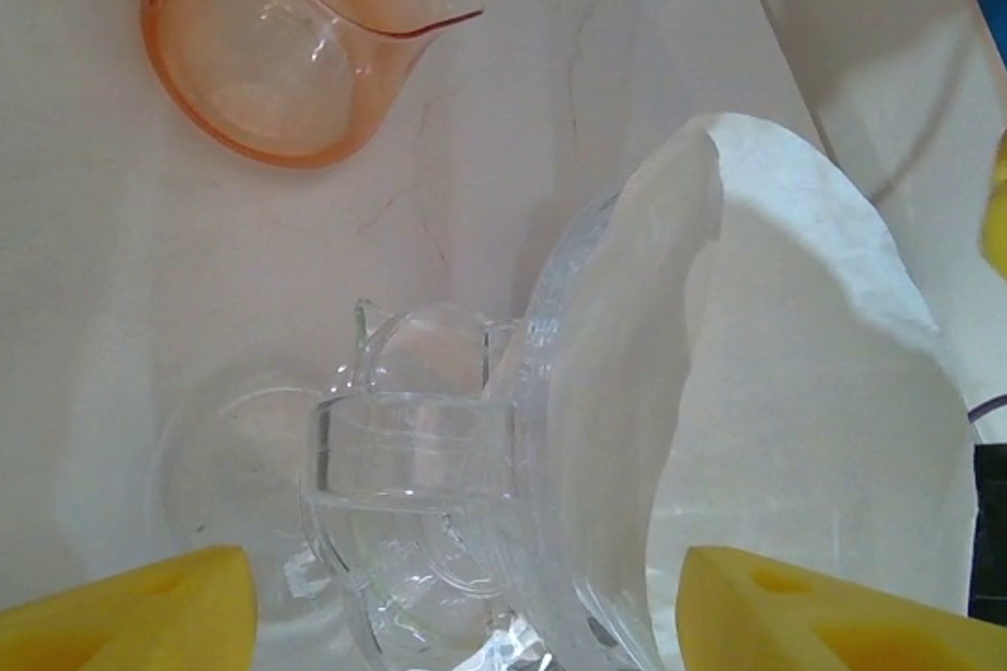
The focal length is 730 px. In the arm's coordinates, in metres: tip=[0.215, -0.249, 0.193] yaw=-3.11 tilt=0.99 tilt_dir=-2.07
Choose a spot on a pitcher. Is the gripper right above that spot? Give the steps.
Pitcher: at (296, 4)
Spot straight below the gripper: (124, 583)
Gap right in the image ≈ 0.037 m
Gap up in the image ≈ 0.240 m
Image right, in the arm's axes = (cos(yaw), sin(yaw)) = (cos(-3.11), sin(-3.11)) = (-1.000, -0.032)
Image up, in the arm's axes = (-sin(yaw), cos(yaw)) = (0.032, -1.000)
Move = gap right * image right + gap up * image up = 0.037 * (-1.000, -0.032) + 0.240 * (0.032, -1.000) = (-0.029, -0.241) m
New position = tip + move = (0.215, -0.249) + (-0.029, -0.241) = (0.186, -0.490) m
Length of the move = sqrt((-0.029)^2 + (-0.241)^2) = 0.243 m
Lined up (within 0.02 m)? 0.243 >= 0.02, so no
